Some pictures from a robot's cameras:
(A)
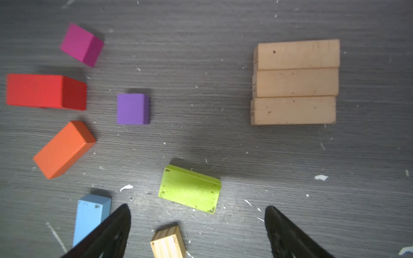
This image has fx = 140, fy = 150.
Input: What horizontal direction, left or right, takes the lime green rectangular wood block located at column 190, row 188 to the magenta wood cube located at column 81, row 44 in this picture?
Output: left
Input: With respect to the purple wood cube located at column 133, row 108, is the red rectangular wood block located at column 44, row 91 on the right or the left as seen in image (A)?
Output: left
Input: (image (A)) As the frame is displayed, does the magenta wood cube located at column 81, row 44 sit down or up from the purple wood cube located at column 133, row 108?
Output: up
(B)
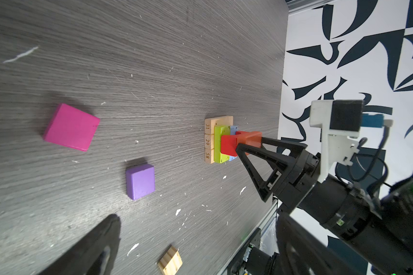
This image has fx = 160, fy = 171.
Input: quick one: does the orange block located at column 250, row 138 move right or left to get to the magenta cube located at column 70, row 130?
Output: left
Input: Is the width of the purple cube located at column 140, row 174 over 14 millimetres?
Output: yes
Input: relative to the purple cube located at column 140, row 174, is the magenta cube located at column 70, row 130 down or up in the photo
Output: up
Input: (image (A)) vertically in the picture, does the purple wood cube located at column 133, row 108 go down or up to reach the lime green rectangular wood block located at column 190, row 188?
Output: down
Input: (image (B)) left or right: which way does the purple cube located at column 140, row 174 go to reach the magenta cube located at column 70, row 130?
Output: left
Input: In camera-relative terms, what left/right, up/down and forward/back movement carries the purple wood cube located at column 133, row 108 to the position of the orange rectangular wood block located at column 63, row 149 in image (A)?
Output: left: 77 millimetres, down: 40 millimetres, forward: 6 millimetres
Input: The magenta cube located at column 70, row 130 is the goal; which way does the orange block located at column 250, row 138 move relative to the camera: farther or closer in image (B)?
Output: closer
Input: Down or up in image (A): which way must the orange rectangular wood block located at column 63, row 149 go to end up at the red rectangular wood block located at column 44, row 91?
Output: up
